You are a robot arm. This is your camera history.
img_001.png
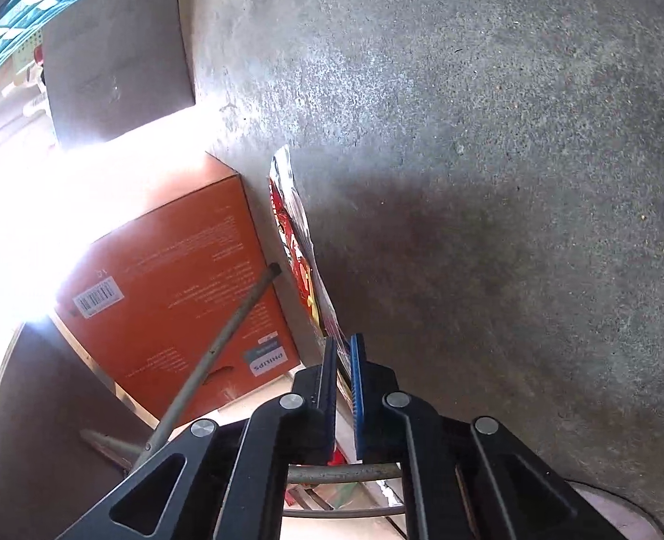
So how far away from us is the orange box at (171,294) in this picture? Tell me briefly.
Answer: 17.9 inches or so.
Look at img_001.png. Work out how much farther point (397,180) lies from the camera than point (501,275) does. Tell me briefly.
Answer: 1.3 inches.
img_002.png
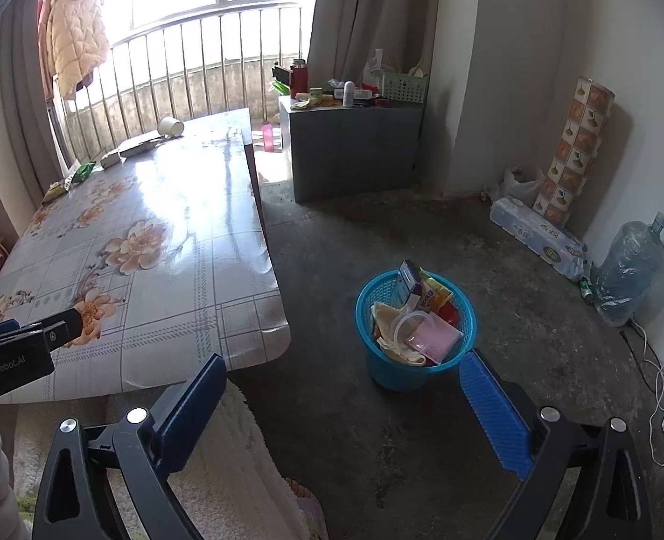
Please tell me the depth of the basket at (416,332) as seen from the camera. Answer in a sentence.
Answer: Its depth is about 21.3 inches.
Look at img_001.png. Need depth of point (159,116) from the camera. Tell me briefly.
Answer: About 22.4 inches.
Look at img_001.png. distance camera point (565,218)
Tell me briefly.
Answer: 2.5 inches from the camera.
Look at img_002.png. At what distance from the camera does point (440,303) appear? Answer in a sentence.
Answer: I'd estimate 23.3 inches.
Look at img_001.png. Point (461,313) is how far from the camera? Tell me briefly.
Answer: About 5.3 inches from the camera.
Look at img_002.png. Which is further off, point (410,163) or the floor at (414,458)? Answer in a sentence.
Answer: Point (410,163) is further.
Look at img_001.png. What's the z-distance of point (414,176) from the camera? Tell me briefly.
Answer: About 4.8 inches from the camera.
